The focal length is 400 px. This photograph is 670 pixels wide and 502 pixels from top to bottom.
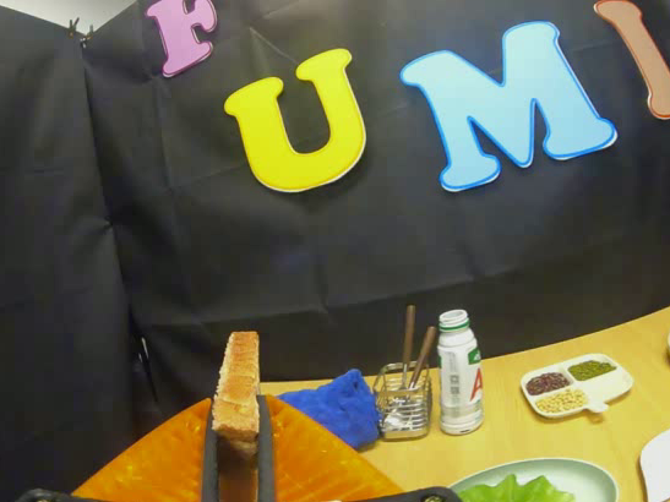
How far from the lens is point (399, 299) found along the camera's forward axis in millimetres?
756

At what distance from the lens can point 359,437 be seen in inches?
19.61

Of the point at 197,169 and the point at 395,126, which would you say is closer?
the point at 395,126

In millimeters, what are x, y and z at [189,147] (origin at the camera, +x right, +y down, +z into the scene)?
(-340, -287, 885)

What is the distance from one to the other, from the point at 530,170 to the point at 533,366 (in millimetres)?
383

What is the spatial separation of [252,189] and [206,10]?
0.57m

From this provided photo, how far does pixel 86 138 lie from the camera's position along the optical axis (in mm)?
917

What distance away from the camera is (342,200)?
780 mm

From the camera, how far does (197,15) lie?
829mm

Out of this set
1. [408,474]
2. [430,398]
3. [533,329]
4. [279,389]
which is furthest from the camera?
[279,389]

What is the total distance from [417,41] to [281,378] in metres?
0.88

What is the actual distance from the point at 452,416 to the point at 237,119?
787mm

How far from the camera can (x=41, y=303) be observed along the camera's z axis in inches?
28.39

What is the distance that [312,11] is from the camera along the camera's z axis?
0.74m

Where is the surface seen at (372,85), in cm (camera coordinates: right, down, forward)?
(9.0, -36.8, 72.7)

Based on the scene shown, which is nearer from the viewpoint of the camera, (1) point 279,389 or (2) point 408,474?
(2) point 408,474

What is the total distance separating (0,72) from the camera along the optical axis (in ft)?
2.12
